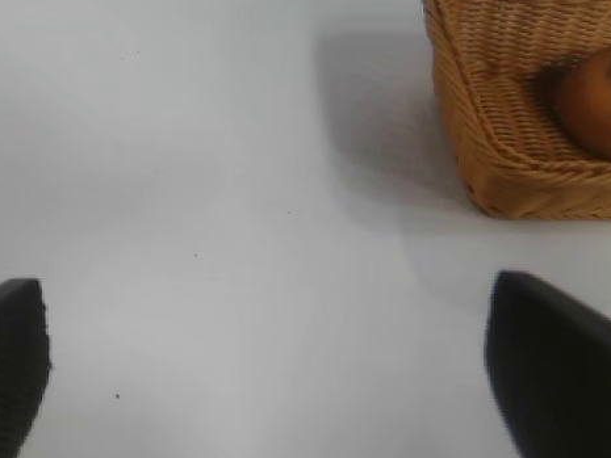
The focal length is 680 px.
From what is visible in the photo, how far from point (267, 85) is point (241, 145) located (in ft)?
0.21

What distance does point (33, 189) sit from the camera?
0.43m

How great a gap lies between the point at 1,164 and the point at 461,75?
306mm

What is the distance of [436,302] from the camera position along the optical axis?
42.2 cm

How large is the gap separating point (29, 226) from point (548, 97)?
38.4 cm

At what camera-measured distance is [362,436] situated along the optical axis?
0.37 metres

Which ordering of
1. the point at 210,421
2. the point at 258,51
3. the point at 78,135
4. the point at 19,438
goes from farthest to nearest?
1. the point at 258,51
2. the point at 78,135
3. the point at 210,421
4. the point at 19,438

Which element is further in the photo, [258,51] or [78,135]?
[258,51]

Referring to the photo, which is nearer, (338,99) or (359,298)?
(359,298)

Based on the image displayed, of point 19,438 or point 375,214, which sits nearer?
point 19,438

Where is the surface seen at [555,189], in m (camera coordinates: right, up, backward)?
(0.140, 0.023, -0.388)

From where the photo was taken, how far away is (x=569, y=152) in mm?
489

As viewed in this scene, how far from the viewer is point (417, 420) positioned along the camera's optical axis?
1.239 ft

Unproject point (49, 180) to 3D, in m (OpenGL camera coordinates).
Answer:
(-0.169, 0.032, -0.441)

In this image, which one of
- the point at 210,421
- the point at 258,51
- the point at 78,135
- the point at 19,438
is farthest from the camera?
the point at 258,51

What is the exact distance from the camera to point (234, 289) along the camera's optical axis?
41.0cm

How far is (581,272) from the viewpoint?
447 millimetres

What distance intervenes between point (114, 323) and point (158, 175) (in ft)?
0.37

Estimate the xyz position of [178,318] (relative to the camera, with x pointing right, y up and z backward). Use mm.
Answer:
(-74, -52, -395)

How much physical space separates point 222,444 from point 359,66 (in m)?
0.32

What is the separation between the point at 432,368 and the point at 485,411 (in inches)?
1.37

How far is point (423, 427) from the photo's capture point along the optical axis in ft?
1.23

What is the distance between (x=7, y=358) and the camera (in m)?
0.10
